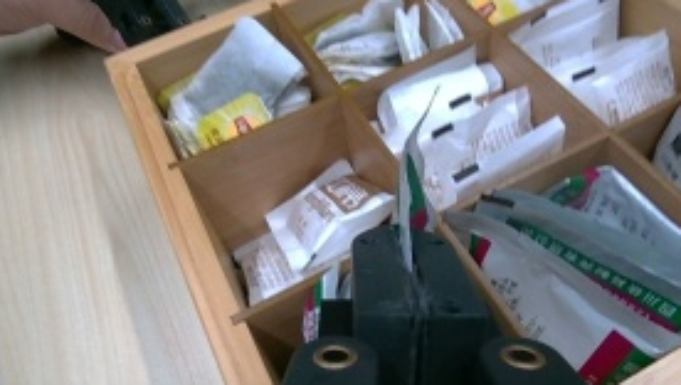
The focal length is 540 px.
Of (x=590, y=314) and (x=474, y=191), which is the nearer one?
(x=590, y=314)

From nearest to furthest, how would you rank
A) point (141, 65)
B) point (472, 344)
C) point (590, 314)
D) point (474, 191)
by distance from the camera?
1. point (472, 344)
2. point (590, 314)
3. point (474, 191)
4. point (141, 65)

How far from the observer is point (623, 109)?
22.1cm

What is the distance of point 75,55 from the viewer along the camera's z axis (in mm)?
375

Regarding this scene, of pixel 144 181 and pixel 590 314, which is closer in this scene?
pixel 590 314

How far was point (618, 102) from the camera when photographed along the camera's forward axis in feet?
0.723

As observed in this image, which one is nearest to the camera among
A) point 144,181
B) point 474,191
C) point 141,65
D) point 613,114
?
point 474,191

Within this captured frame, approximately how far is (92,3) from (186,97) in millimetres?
125

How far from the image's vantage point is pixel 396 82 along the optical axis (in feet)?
0.727

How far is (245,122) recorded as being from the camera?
0.753 feet

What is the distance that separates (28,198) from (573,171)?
27.9 cm

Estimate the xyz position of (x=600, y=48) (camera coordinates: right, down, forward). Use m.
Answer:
(0.117, -0.064, 0.243)

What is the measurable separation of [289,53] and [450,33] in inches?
2.79

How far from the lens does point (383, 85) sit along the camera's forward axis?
220mm

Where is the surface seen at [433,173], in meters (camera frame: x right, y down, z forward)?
(0.033, -0.006, 0.191)

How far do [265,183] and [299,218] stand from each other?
0.022 m

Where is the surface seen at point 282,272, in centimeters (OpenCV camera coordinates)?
(-2.2, 3.0, 20.2)

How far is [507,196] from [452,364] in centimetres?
9.6

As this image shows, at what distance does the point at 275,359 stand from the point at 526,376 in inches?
5.09

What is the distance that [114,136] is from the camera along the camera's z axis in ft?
1.057

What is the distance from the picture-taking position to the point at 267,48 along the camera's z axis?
0.765 ft

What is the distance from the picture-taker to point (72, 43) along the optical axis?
383 mm

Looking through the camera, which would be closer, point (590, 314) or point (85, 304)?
point (590, 314)
